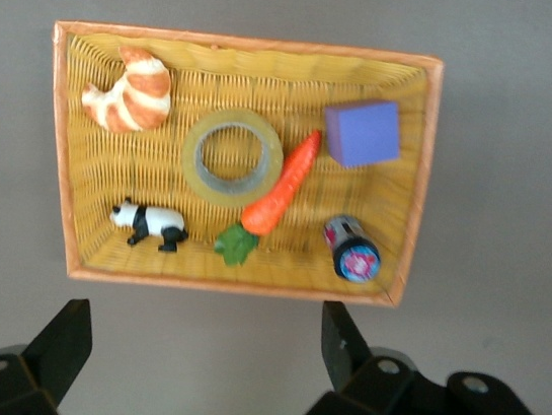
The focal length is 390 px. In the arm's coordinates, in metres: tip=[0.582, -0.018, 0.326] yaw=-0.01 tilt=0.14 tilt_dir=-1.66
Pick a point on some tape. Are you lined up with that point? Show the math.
Tape: pixel (238, 192)
Going straight down, the gripper lands at: (225, 166)
Gap right in the image ~ 0.015 m
Gap up in the image ~ -0.023 m
Image right, in the arm's axes = (cos(yaw), sin(yaw)) = (cos(-0.01), sin(-0.01)) = (1.000, -0.010)
Image up, in the arm's axes = (-sin(yaw), cos(yaw)) = (0.010, 1.000)
Move = gap right * image right + gap up * image up = 0.015 * (1.000, -0.010) + (-0.023) * (0.010, 1.000) = (0.015, -0.023) m
New position = tip + move = (0.582, -0.018) + (0.015, -0.023) = (0.597, -0.041) m
Length of the move = sqrt(0.015**2 + (-0.023)**2) = 0.027 m
Lined up (within 0.02 m)? 0.027 >= 0.02, so no
